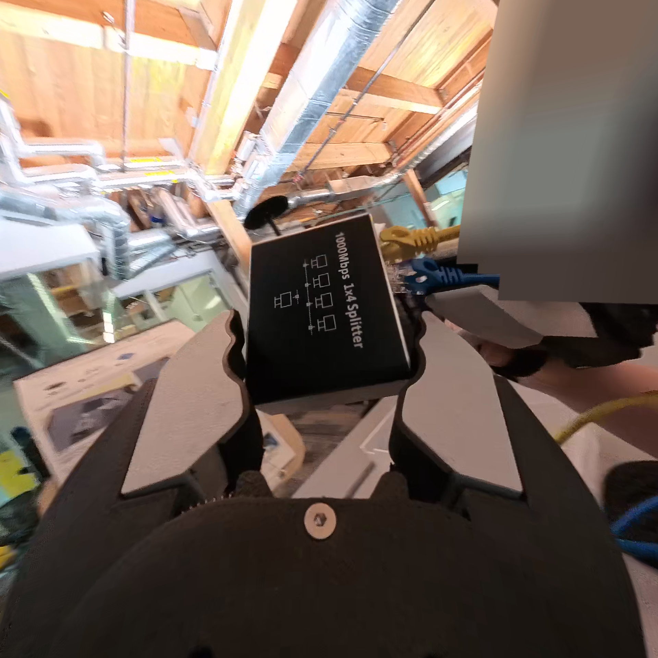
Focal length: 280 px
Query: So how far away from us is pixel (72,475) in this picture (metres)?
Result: 0.06 m
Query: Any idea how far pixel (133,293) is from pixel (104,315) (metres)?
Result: 0.90 m
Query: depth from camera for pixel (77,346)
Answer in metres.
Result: 5.00 m
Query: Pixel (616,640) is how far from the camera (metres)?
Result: 0.04 m
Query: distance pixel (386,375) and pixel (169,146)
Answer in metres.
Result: 3.87 m
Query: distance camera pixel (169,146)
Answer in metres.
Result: 2.95 m
